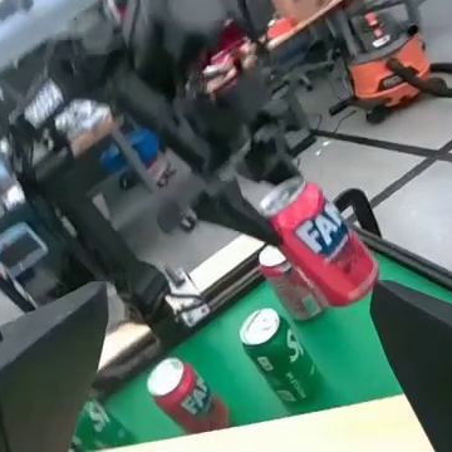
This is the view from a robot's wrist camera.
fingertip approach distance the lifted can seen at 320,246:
22.8 cm
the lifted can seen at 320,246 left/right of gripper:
right
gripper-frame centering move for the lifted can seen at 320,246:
right by 9.5 cm; down by 8.3 cm
